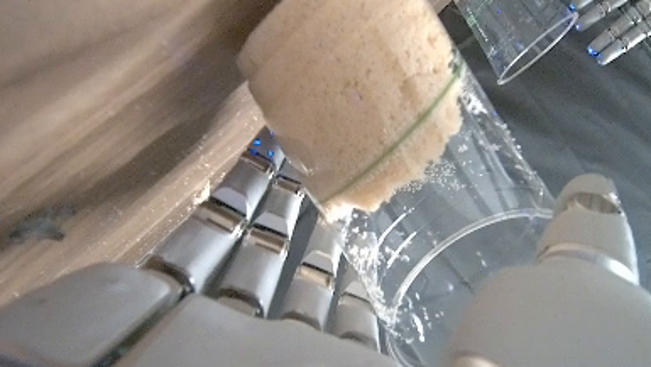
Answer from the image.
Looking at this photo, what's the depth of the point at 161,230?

Somewhere near 28.4 cm.

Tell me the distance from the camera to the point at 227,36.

I'd say 12.5 cm.

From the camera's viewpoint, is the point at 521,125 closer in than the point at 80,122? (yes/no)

No.

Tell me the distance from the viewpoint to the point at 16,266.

The point at 16,266 sits about 13.2 cm away.

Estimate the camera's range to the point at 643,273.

Maybe 83.9 cm.

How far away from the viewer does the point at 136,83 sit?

About 10.5 cm.

